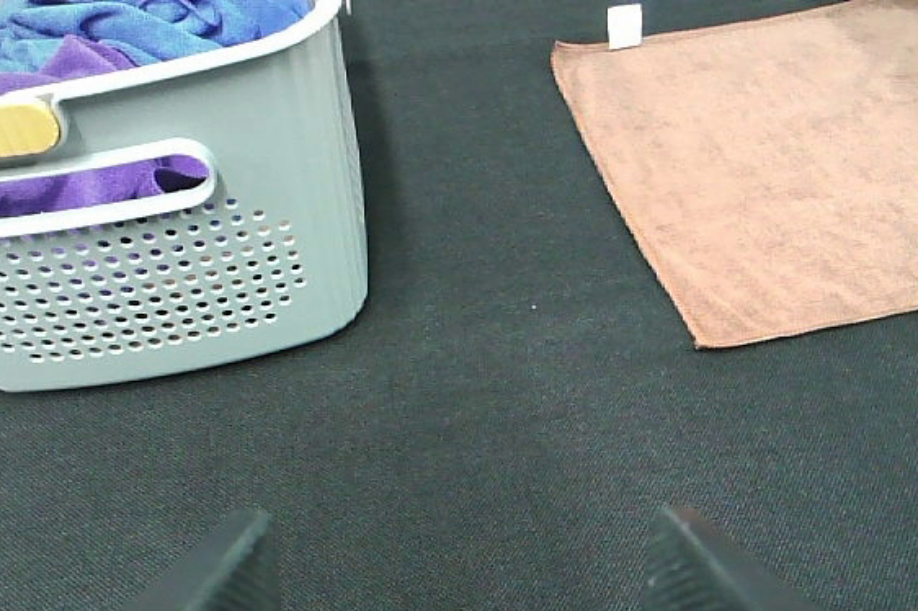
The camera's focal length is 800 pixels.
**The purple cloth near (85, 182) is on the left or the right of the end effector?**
For alignment with the purple cloth near (85, 182), the direction of travel is left.

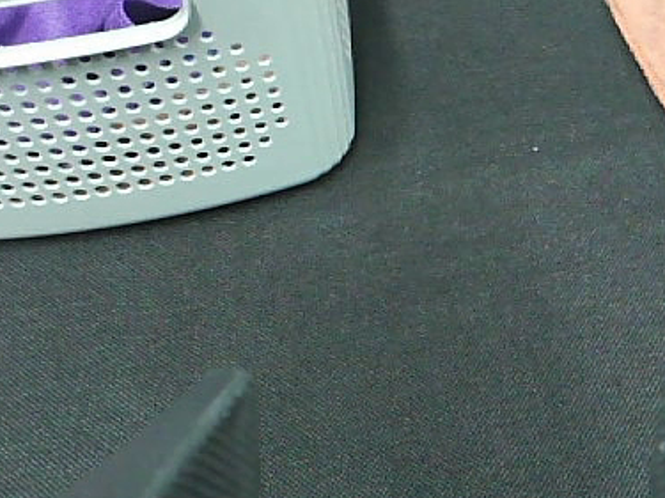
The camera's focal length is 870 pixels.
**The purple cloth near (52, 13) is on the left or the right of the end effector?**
For alignment with the purple cloth near (52, 13), the direction of travel is left.

